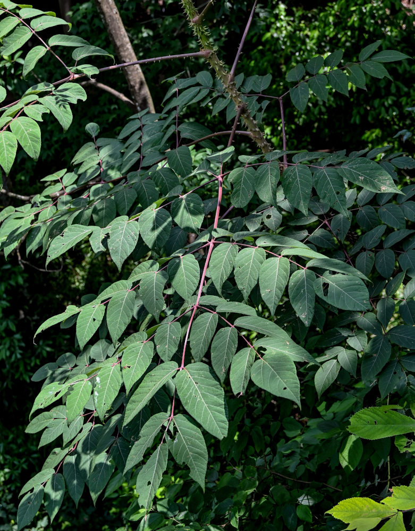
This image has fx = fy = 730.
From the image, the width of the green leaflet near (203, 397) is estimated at 5.0 centimeters.
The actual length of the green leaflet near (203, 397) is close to 9.5 centimeters.
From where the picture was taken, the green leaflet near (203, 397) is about 86.9 centimeters away.
